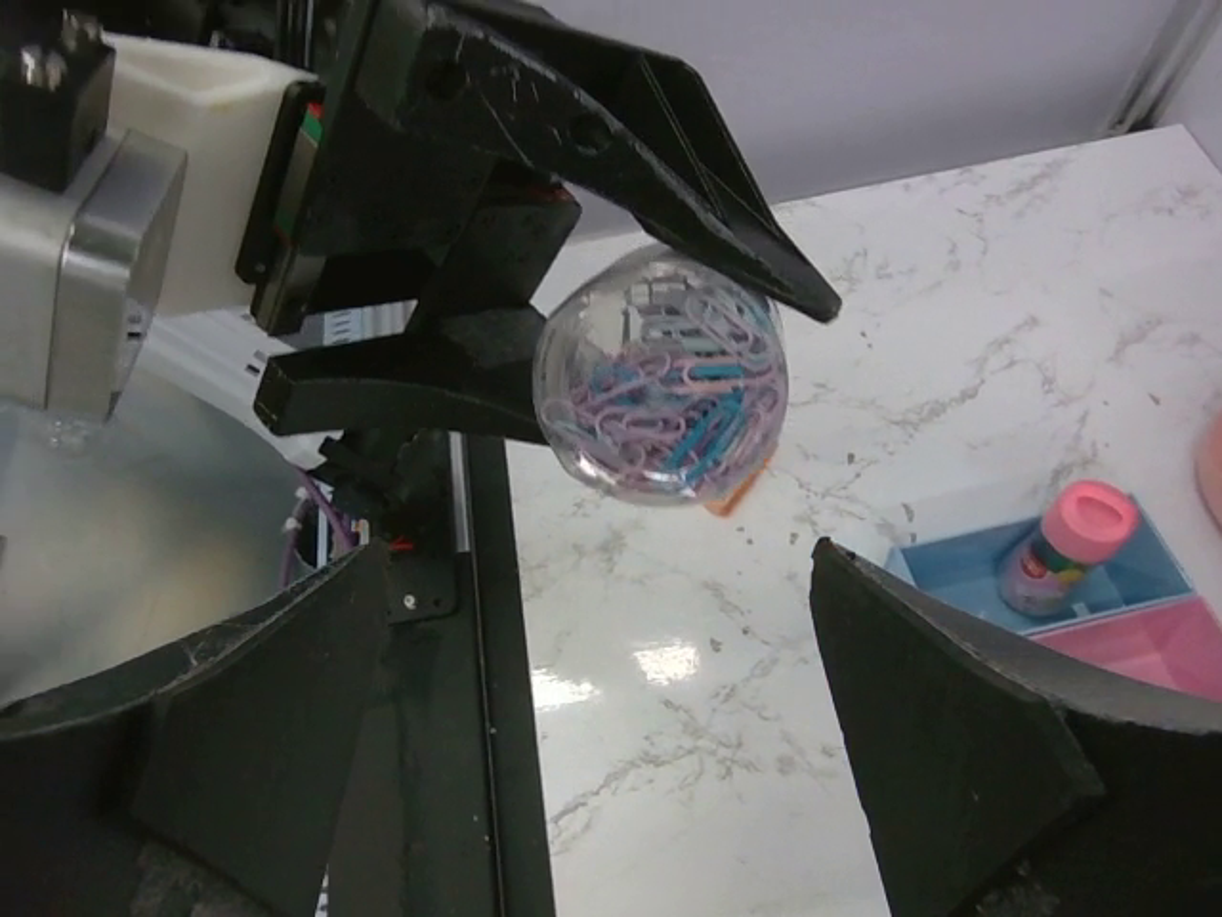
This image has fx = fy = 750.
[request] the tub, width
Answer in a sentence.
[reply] It's about 62 mm across.
